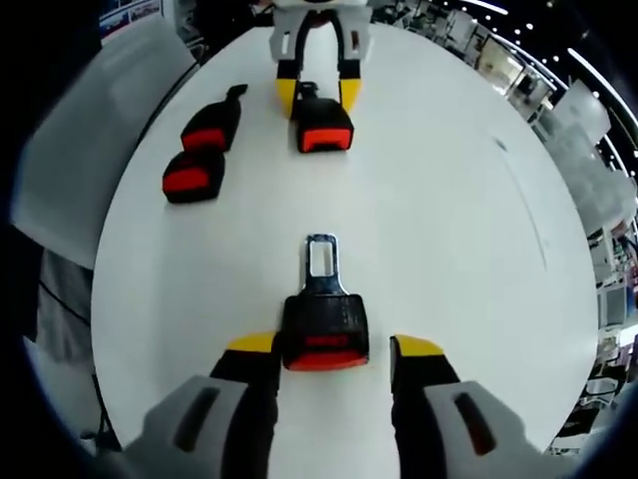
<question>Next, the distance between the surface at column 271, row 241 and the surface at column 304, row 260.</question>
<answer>3 centimetres</answer>
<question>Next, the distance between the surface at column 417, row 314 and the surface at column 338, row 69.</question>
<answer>23 centimetres</answer>
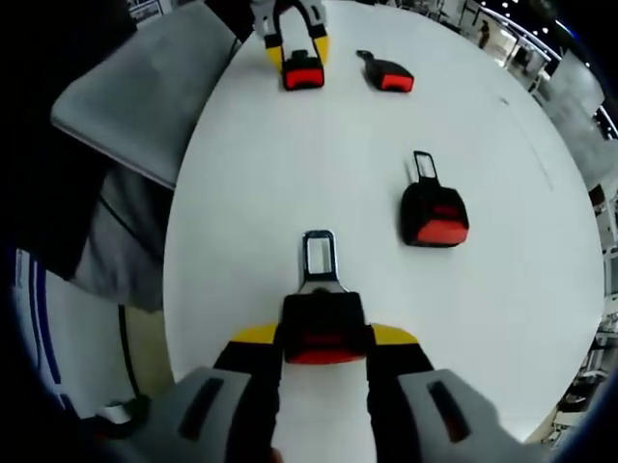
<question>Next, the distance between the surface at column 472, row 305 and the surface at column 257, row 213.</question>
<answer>20 centimetres</answer>
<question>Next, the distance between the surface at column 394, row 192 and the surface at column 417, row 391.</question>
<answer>15 centimetres</answer>
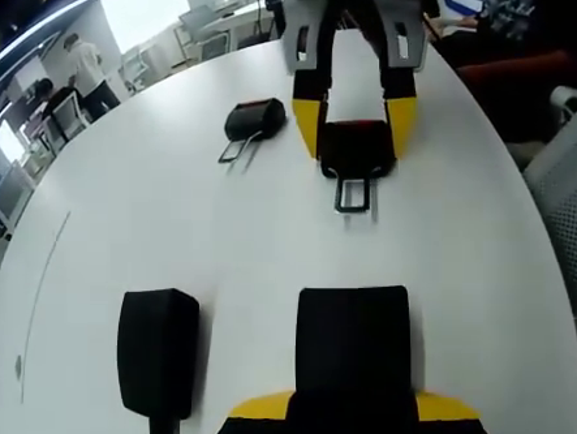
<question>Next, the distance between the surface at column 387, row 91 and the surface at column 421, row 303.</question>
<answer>14 centimetres</answer>
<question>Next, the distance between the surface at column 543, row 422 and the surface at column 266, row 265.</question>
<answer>18 centimetres</answer>
